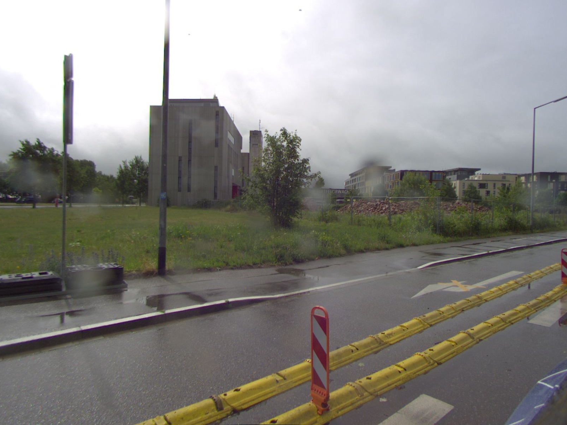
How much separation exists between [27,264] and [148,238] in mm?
5509

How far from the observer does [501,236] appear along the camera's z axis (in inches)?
765

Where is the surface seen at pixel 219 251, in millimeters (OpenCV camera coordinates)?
(-1677, 969, 9079)

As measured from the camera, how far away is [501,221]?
73.1 ft

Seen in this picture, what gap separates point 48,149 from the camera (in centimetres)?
5400

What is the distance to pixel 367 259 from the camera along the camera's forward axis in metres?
10.1

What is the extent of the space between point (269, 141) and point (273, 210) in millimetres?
3682

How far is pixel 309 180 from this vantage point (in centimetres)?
1884

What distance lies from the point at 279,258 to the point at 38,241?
28.6 feet

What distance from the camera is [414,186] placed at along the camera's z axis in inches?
2869

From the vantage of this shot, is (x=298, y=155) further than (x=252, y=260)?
Yes

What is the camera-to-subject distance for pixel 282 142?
722 inches

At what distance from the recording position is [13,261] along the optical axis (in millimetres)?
7307

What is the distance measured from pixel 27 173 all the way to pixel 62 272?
185 ft

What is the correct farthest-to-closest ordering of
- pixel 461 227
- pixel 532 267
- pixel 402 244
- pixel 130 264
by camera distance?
1. pixel 461 227
2. pixel 402 244
3. pixel 532 267
4. pixel 130 264

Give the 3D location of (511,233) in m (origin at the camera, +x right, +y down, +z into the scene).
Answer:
(13.45, 1.20, 21.51)

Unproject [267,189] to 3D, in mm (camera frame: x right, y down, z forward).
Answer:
(-817, -1123, 18007)

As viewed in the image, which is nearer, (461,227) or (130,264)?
(130,264)

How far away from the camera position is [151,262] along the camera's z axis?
24.1ft

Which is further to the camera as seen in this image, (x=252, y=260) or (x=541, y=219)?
(x=541, y=219)

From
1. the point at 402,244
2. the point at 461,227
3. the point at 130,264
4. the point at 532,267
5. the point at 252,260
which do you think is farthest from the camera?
the point at 461,227

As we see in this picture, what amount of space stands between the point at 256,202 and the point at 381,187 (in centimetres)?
6671

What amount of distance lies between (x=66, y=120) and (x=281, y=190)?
48.9ft
